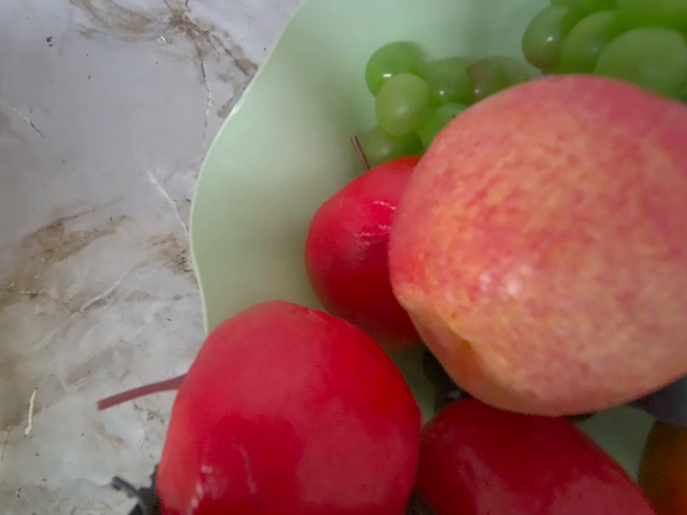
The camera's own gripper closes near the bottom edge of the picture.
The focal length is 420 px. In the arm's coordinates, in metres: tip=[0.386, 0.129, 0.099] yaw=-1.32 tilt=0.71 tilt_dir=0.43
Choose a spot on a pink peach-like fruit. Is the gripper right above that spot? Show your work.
Pink peach-like fruit: at (570, 245)
Where the gripper would land: (283, 509)
Error right in the picture ≈ 0.050 m
Error up in the picture ≈ 0.046 m
Picture right, in the arm's axes = (cos(yaw), sin(yaw)) = (cos(-1.32), sin(-1.32)) = (0.248, -0.969)
Picture up, in the arm's axes = (-sin(yaw), cos(yaw)) = (0.969, 0.248)
Move = error right · picture right + error up · picture up = 0.050 · (0.248, -0.969) + 0.046 · (0.969, 0.248) = (0.057, -0.037) m
Target = tip + move = (0.386, 0.129) + (0.057, -0.037) = (0.443, 0.092) m
Length of the move = √(0.057² + (-0.037)²) = 0.068 m
Lined up (within 0.02 m)? 0.068 ≥ 0.02, so no
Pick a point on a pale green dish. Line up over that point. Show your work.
Pale green dish: at (275, 107)
Where the gripper would land: (283, 509)
Error right in the picture ≈ -0.007 m
Error up in the picture ≈ 0.107 m
Picture right, in the arm's axes = (cos(yaw), sin(yaw)) = (cos(-1.32), sin(-1.32)) = (0.248, -0.969)
Picture up, in the arm's axes = (-sin(yaw), cos(yaw)) = (0.969, 0.248)
Move = error right · picture right + error up · picture up = -0.007 · (0.248, -0.969) + 0.107 · (0.969, 0.248) = (0.102, 0.033) m
Target = tip + move = (0.386, 0.129) + (0.102, 0.033) = (0.488, 0.162) m
Length of the move = √(0.102² + 0.033²) = 0.107 m
Lined up already (within 0.02 m)? 0.107 ≥ 0.02, so no
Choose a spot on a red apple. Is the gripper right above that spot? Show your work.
Red apple: at (282, 461)
Where the gripper would land: (283, 509)
Error right in the picture ≈ 0.003 m
Error up in the picture ≈ 0.014 m
Picture right, in the arm's axes = (cos(yaw), sin(yaw)) = (cos(-1.32), sin(-1.32)) = (0.248, -0.969)
Picture up, in the arm's axes = (-sin(yaw), cos(yaw)) = (0.969, 0.248)
Move = error right · picture right + error up · picture up = 0.003 · (0.248, -0.969) + 0.014 · (0.969, 0.248) = (0.014, 0.001) m
Target = tip + move = (0.386, 0.129) + (0.014, 0.001) = (0.400, 0.130) m
Length of the move = √(0.014² + 0.001²) = 0.014 m
Lined up (within 0.02 m)? 0.014 < 0.02, so yes
